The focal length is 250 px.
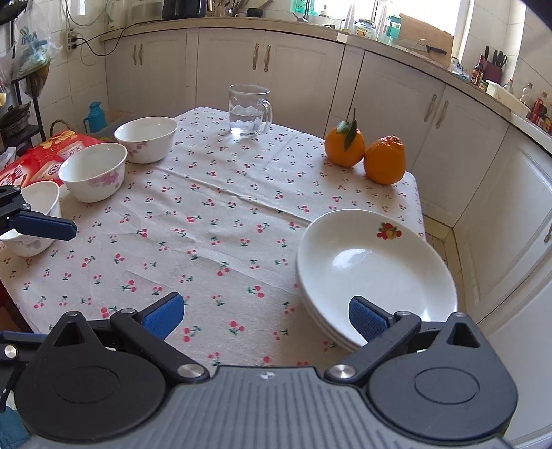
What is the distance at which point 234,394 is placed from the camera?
46mm

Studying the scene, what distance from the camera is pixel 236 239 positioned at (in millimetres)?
295

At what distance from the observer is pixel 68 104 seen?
3.776ft

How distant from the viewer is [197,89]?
1223 millimetres

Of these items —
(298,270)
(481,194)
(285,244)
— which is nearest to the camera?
(298,270)

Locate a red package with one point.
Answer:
(41, 155)

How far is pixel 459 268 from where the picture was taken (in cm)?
95.8

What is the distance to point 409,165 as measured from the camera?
1067mm

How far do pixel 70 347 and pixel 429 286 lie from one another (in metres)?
0.317

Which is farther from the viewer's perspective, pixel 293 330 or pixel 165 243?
pixel 165 243

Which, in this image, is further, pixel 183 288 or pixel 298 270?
pixel 183 288

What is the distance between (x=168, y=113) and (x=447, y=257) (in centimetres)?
181.5

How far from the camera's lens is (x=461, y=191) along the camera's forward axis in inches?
39.59

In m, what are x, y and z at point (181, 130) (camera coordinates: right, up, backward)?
(-0.178, 0.224, -0.485)

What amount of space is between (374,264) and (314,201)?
12.9cm

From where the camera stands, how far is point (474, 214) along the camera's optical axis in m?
0.945

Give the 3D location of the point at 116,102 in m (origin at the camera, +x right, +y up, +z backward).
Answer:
(-1.103, 0.989, -1.458)

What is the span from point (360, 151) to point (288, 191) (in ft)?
0.554
